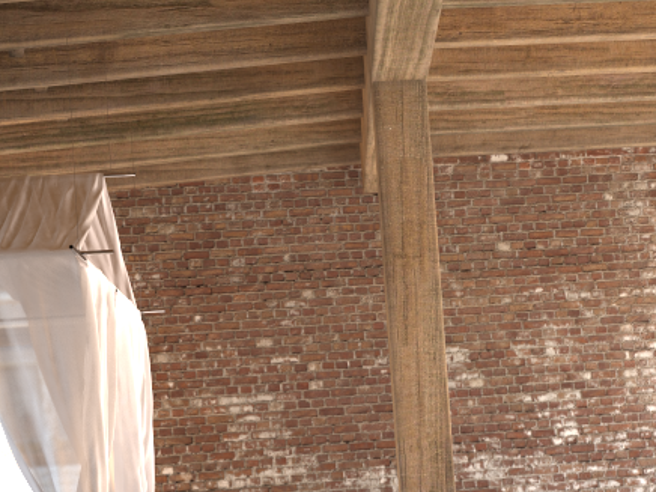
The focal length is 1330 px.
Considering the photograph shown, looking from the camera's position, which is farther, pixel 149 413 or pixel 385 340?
pixel 385 340

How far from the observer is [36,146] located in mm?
8678

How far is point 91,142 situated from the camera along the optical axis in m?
8.68

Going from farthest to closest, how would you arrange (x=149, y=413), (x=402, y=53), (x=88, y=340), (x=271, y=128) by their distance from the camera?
(x=271, y=128)
(x=149, y=413)
(x=402, y=53)
(x=88, y=340)

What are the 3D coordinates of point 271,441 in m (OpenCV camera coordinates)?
(-0.40, 1.40, 9.51)

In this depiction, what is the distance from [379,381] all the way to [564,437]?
141 centimetres

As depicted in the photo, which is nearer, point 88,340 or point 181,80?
point 88,340

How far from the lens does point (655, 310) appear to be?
9.68 metres

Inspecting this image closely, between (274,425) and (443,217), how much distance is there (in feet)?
6.40

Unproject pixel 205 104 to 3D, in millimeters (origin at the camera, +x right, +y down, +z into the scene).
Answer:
(-765, -875, 8720)

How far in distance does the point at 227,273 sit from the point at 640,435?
323 cm

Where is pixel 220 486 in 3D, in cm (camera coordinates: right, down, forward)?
(-77, 171, 946)

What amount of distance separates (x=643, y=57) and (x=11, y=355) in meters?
4.21

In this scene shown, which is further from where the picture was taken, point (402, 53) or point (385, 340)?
point (385, 340)

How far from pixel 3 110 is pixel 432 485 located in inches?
133

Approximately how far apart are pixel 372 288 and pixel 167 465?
194 centimetres

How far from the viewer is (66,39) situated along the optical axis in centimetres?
633

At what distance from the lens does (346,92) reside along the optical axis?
28.7ft

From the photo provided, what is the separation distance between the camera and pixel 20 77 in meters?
7.54

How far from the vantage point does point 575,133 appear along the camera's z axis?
988 cm

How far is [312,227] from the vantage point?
9.82m

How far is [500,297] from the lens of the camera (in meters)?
9.71

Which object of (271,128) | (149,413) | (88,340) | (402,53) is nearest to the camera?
(88,340)
